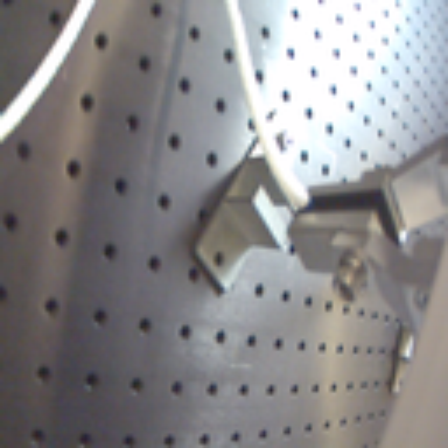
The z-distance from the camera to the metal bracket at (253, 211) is 0.194 m.
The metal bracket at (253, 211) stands 0.029 m high.
